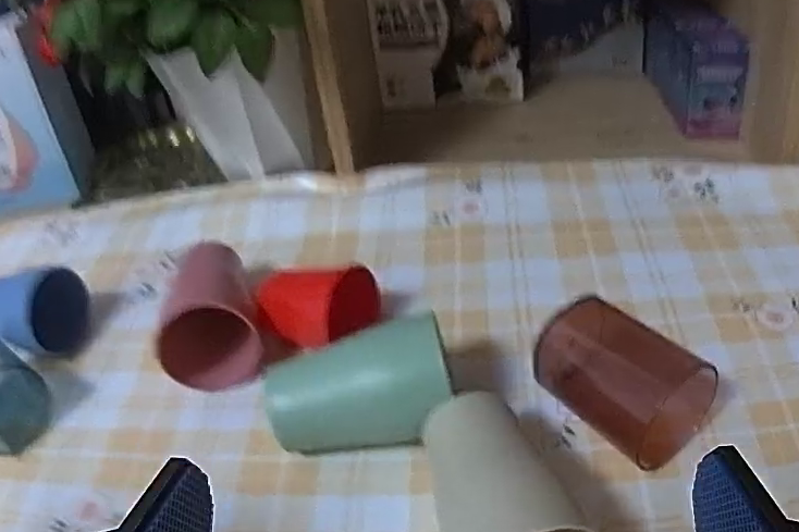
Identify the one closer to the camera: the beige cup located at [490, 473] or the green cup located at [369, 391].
the beige cup
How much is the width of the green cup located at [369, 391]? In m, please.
~0.065 m
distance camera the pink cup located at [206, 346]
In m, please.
~0.463 m
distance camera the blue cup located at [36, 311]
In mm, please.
~457 mm
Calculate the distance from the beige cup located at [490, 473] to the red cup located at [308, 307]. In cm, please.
~17.8 cm
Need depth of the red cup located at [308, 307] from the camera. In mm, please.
~428 mm
